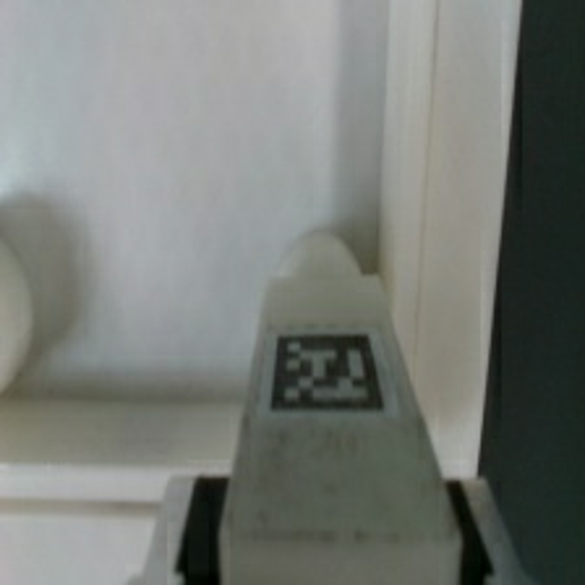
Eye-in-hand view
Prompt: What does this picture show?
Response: A light-colored gripper finger with a black-and-white square marker reaches into the corner of a white, raised-edge surface, with a rounded white object partly visible at the left.

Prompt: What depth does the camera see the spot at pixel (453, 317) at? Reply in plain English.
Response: The depth is 4.5 inches.

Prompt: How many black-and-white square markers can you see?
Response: There is one.

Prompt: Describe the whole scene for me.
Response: The camera looks at a pale surface bordered by off-white raised edges, with a dark area along the right side. A grayish gripper part comes up from the bottom, and a pale rounded tip shows just past its end. Another rounded white shape is cut off at the left edge and casts a soft shadow.

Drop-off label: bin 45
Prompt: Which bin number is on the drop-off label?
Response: The label says bin 45.

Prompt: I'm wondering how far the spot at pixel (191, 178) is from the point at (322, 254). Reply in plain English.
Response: I'd say 1.7 inches.

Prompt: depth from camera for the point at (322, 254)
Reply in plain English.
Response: Maybe 5.0 inches.

